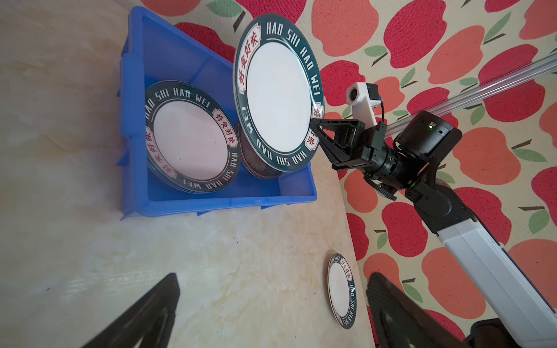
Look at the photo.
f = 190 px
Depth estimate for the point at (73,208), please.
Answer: Roughly 0.214 m.
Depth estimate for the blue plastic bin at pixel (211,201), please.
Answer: Roughly 0.236 m.
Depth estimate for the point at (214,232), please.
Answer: Roughly 0.335 m.
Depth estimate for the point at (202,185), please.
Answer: Roughly 0.305 m.
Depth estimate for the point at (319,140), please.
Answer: Roughly 0.317 m.
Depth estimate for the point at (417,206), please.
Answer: Roughly 0.316 m.
